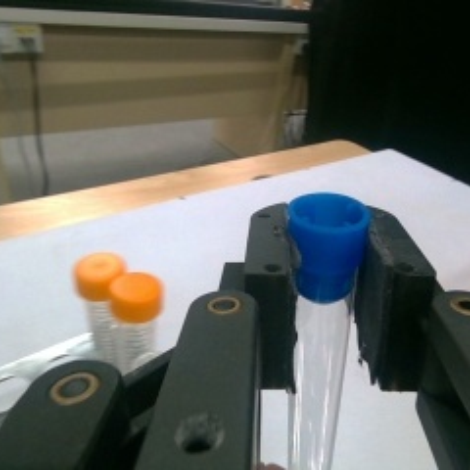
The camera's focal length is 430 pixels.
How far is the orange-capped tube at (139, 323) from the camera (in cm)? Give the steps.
Actual size ~ 1.5 cm
Opposite edges: (116, 323), (155, 323)
Apparent size = 155 - 116 = 39 px
Depth = focal length * actual size / apparent size = 430 * 1.5 / 39 = 16.5 cm
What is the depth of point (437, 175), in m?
0.651
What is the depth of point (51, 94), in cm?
140.7
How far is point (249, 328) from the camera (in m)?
0.066
